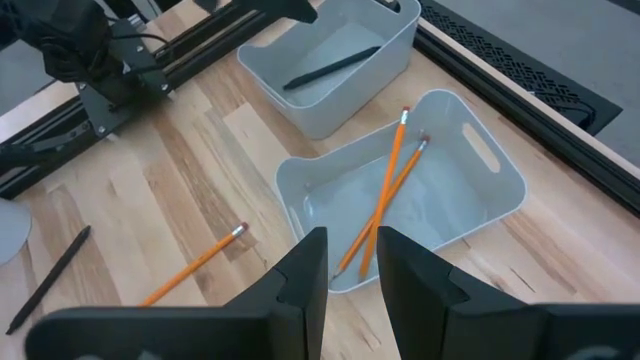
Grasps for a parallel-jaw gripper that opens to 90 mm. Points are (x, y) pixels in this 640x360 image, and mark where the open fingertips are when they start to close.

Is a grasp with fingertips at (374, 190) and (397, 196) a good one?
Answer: Yes

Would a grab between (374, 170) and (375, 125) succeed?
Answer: Yes

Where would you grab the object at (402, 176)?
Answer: [[359, 191], [416, 185]]

